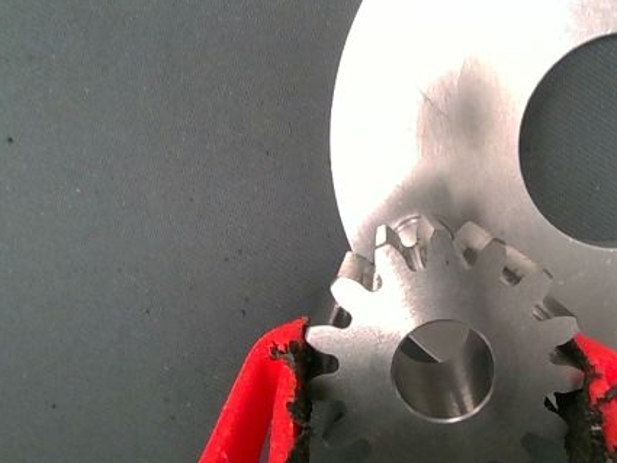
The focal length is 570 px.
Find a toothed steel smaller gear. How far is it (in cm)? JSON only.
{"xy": [450, 354], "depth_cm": 9.6}
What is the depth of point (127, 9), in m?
0.129
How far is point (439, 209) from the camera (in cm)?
13.5
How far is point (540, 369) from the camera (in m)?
0.083
